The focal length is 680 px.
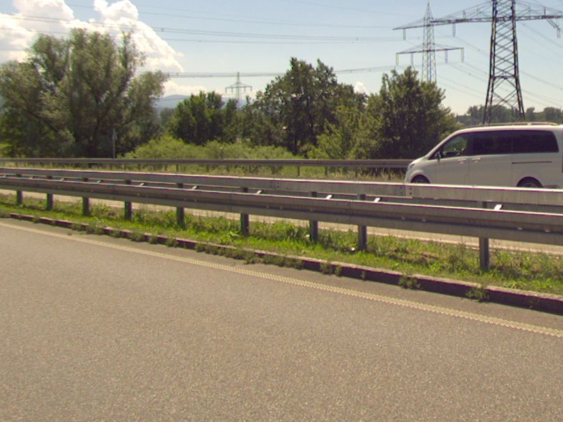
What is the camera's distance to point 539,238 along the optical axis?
654 cm

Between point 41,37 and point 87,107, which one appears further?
point 41,37

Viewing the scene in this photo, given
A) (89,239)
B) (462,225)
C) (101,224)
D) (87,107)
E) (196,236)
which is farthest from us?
(87,107)

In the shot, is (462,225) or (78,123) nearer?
(462,225)

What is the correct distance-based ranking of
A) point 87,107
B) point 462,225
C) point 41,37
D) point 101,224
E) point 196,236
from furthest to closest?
point 41,37, point 87,107, point 101,224, point 196,236, point 462,225

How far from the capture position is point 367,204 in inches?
334

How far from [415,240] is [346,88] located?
65124mm

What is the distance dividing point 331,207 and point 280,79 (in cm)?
7139

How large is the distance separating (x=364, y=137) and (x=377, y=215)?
110 feet

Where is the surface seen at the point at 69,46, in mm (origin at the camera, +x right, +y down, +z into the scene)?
(-22913, -17789, 79674)

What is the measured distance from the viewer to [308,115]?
73477 mm

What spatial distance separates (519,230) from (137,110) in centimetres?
7560

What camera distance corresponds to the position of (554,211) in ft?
23.3

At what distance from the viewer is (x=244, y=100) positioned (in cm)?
7530

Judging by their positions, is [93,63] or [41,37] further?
[41,37]

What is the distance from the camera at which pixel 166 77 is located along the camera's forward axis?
79.6 meters

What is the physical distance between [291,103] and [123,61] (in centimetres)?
2058

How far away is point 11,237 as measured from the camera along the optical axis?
519 inches

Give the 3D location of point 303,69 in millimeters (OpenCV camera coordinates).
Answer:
(2321, -14432, 71387)

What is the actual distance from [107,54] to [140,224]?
2561 inches

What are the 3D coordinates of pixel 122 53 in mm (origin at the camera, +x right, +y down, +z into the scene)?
(-17283, -17172, 79348)

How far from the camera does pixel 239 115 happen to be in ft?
247

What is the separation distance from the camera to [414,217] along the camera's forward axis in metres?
7.99
